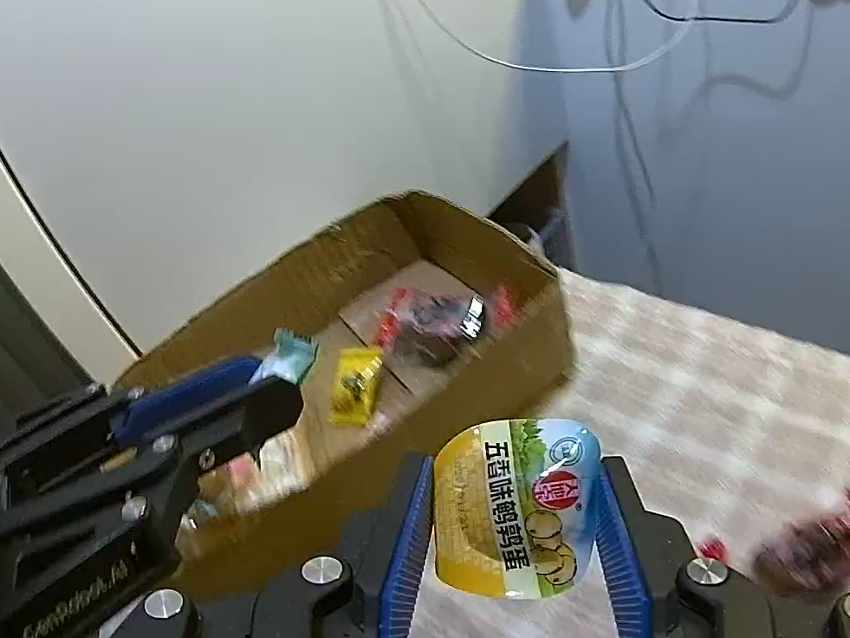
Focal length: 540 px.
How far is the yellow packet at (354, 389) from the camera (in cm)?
31.6
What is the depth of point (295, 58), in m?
0.376
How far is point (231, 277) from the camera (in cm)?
39.7
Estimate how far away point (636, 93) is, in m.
0.648
